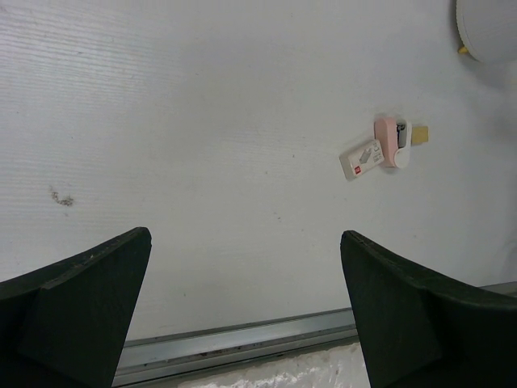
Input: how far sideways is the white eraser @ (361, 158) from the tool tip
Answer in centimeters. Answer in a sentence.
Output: With respect to the gripper tips, the lateral displacement of the white eraser @ (361, 158) is 13.4 cm right.
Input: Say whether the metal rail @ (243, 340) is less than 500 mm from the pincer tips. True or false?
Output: true
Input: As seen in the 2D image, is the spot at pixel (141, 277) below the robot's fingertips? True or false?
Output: True.
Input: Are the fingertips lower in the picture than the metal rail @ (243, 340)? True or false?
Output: False.
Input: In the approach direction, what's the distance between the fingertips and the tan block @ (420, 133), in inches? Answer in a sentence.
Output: The fingertips would come level with the tan block @ (420, 133) after a forward move of 10.2 in.
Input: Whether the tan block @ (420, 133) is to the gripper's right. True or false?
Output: true
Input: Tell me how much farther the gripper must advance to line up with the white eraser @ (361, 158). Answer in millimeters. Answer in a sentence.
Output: The approach depth from the fingertips to the white eraser @ (361, 158) is about 201 mm.
